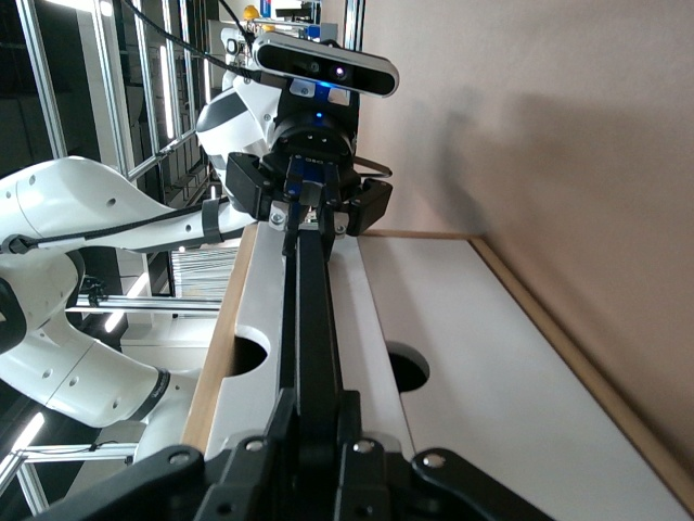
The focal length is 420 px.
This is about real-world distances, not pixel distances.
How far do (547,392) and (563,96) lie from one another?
0.183 m

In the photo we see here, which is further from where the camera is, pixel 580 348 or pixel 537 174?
pixel 537 174

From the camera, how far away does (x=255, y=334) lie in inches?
8.57

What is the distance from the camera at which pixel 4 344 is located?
51.0 centimetres

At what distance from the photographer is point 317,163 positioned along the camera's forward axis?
305 millimetres

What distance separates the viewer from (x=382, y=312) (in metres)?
0.258

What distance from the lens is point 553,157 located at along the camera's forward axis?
0.273 m

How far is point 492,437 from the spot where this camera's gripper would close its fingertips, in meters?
0.077

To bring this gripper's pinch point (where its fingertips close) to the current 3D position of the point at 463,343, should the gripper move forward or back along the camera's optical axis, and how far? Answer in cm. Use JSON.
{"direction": "forward", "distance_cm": 7.2}

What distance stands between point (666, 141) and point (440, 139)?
1.026 feet

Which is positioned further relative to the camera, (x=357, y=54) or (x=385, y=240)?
(x=385, y=240)

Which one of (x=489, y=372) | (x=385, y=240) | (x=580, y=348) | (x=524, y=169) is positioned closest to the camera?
(x=489, y=372)

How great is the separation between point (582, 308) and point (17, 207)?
545mm

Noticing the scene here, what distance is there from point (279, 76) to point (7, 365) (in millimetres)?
551

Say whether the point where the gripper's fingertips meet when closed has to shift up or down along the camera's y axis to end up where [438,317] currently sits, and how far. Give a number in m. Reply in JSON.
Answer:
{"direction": "up", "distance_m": 0.026}

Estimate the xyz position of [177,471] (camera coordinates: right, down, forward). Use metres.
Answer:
(-0.043, 0.053, 0.105)

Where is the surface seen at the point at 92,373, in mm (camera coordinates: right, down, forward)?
(-372, 161, 601)

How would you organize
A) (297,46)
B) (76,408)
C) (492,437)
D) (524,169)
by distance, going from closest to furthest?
1. (492,437)
2. (297,46)
3. (524,169)
4. (76,408)

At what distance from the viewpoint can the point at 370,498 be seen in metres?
0.091

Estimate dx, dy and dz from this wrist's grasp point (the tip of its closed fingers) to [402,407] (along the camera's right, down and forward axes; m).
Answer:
(0.034, 0.004, 0.021)

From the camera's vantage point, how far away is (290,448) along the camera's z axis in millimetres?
130

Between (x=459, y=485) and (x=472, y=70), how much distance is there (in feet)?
1.310

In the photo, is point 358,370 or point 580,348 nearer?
point 358,370

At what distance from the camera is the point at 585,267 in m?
0.240

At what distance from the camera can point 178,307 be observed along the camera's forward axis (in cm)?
135.5

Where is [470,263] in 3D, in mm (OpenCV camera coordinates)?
(91, 1, 319)

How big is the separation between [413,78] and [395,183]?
0.164 meters
